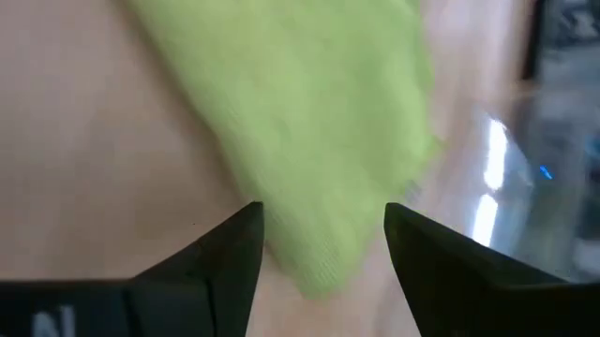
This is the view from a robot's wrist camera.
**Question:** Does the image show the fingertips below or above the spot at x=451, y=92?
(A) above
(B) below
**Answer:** B

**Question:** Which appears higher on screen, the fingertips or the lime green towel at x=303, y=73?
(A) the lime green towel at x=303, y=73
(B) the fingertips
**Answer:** A

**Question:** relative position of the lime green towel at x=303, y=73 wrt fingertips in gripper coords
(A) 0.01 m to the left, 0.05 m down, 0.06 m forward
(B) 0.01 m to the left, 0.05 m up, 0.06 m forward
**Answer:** B

